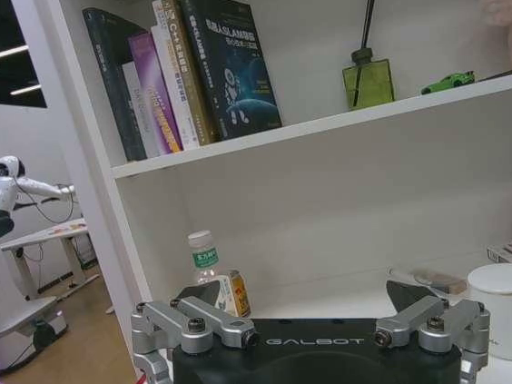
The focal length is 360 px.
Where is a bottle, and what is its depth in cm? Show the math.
Pixel: (368, 80)
Endpoints: (344, 81), (390, 73)
Size in pixels = √((390 − 344)² + (81 − 73)²) = 47 px
Actual size ≈ 8.7 cm
Distance from the camera = focal length × actual size / size in pixels = 360 × 8.7 / 47 = 66.6 cm
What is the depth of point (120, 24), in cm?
61.3
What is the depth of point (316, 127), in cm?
45.5
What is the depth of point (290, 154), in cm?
75.7
